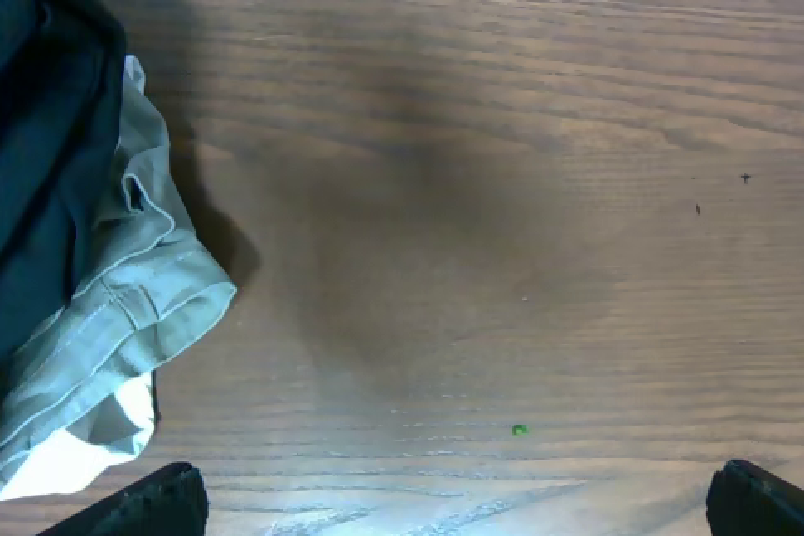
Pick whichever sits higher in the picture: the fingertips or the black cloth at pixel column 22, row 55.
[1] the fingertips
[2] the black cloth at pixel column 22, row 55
[2] the black cloth at pixel column 22, row 55
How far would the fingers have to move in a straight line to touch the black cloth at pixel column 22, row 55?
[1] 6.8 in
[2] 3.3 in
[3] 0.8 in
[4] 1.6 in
[1] 6.8 in
